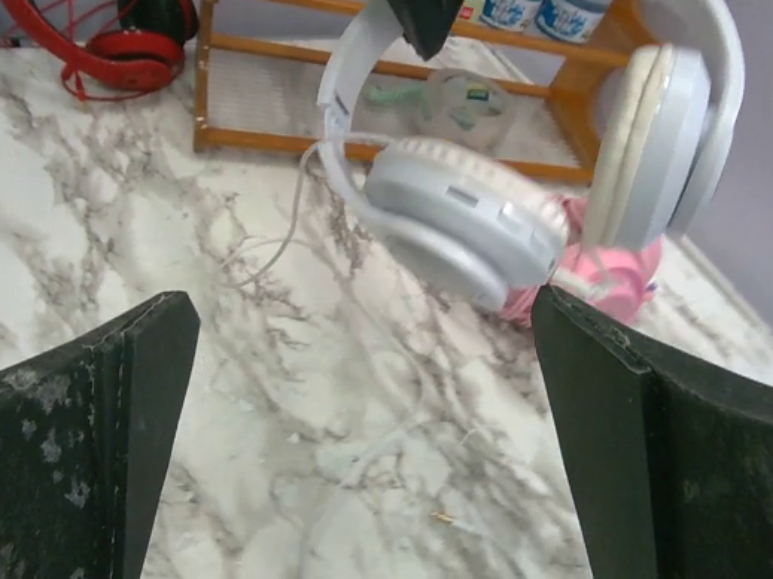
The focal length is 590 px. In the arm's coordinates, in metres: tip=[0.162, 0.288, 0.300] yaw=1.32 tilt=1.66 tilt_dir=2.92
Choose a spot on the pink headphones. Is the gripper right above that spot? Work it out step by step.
Pink headphones: pixel (626, 273)
Where the gripper would land: below the image
Error right in the image ≈ 0.277 m
Error up in the image ≈ 0.230 m
Image right, in the arm's axes = (cos(yaw), sin(yaw)) = (cos(1.32), sin(1.32)) = (0.248, 0.969)
Image up, in the arm's axes = (-sin(yaw), cos(yaw)) = (-0.969, 0.248)
Move = error right · image right + error up · image up = 0.277 · (0.248, 0.969) + 0.230 · (-0.969, 0.248) = (-0.154, 0.325) m
Target = tip + move = (0.162, 0.288) + (-0.154, 0.325) = (0.008, 0.613) m
Length of the move = √((-0.154)² + 0.325²) = 0.360 m
Lined up (within 0.02 m)? 0.360 ≥ 0.02, so no
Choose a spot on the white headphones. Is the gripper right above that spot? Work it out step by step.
White headphones: pixel (471, 225)
Where the gripper would land: below the image
Error right in the image ≈ 0.048 m
Error up in the image ≈ 0.066 m
Image right, in the arm's axes = (cos(yaw), sin(yaw)) = (cos(1.32), sin(1.32)) = (0.248, 0.969)
Image up, in the arm's axes = (-sin(yaw), cos(yaw)) = (-0.969, 0.248)
Move = error right · image right + error up · image up = 0.048 · (0.248, 0.969) + 0.066 · (-0.969, 0.248) = (-0.052, 0.063) m
Target = tip + move = (0.162, 0.288) + (-0.052, 0.063) = (0.110, 0.351) m
Length of the move = √((-0.052)² + 0.063²) = 0.082 m
Lined up (within 0.02 m)? 0.082 ≥ 0.02, so no
